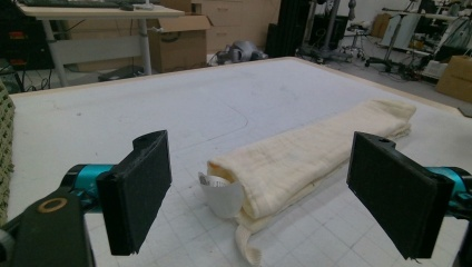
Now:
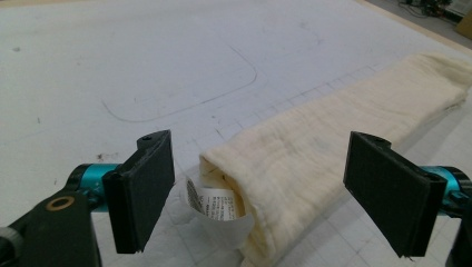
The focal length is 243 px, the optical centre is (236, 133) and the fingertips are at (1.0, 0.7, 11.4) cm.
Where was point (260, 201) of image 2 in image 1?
[246, 182]
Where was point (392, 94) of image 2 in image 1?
[347, 125]
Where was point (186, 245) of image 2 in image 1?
[199, 221]
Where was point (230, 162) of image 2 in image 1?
[227, 161]
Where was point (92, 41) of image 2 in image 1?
[129, 106]
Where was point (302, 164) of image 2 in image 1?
[278, 168]
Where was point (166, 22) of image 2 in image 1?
[181, 92]
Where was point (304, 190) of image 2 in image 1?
[280, 182]
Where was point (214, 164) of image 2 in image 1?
[216, 164]
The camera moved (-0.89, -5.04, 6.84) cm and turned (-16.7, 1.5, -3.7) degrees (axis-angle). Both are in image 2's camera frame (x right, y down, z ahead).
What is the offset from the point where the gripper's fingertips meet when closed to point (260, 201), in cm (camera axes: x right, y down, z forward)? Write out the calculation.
Match in image 1: (246, 182)
Lens distortion: small
Corrected for the turn = (246, 182) rotated by (16.7, -1.5, 3.7) degrees = (239, 111)
Shift in y = 111 − 201 = -90 px
Pixels from centre = 111 − 133 = -22 px
Depth = (focal length × move down − pixels from centre × move ahead) / shift = (243 × (-5.04) − (-22) × 6.84) / (-90) = (-1224.72 − (-150.48)) / (-90) = -1074.24 / (-90) = 11.9 cm
Right of the camera = (x − centre x) × depth / focal length = (260 − 236) × 11.9 / 243 = 1.2 cm
Down from the camera = (y − centre y) × depth / focal length = (201 − 133) × 11.9 / 243 = 3.3 cm
From the fingertips = (right, down, depth) − fingertips = (1.2, 3.3, 11.9) − (1.0, 0.7, 11.4) = (0.2, 2.6, 0.5) cm
Between the fingers? no
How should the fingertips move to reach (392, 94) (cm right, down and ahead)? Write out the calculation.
Match in image 1: (347, 125)
Lens distortion: small
Corrected for the turn = (347, 125) rotated by (16.7, -1.5, 3.7) degrees = (347, 59)
Shift in x = 347 − 392 = -45 px
Pixels from centre = 347 − 236 = 111 px
Depth = (focal length × move right − pixels from centre × move ahead) / shift = (243 × (-0.89) − 111 × 6.84) / (-45) = (-216.27 − 759.24) / (-45) = -975.51 / (-45) = 21.7 cm
Right of the camera ≈ 14.1 cm
Down from the camera ≈ -3.6 cm
From the fingertips = (right, down, depth) − fingertips = (14.1, -3.6, 21.7) − (1.0, 0.7, 11.4) = (13.1, -4.3, 10.3) cm
Between the fingers? no
